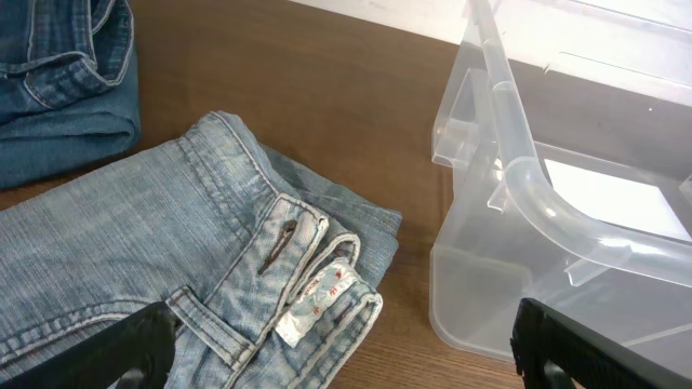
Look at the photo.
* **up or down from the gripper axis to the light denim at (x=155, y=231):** down
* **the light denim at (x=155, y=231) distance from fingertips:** 14.1 centimeters
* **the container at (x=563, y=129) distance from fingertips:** 37.2 centimeters
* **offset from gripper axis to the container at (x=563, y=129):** right 22.9 centimeters, down 2.7 centimeters
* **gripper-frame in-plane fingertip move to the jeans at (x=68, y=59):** left 18.5 centimeters, up 5.1 centimeters
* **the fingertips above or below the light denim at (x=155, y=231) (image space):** below
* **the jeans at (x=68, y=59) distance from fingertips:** 26.0 centimeters
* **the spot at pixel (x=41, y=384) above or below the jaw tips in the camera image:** below
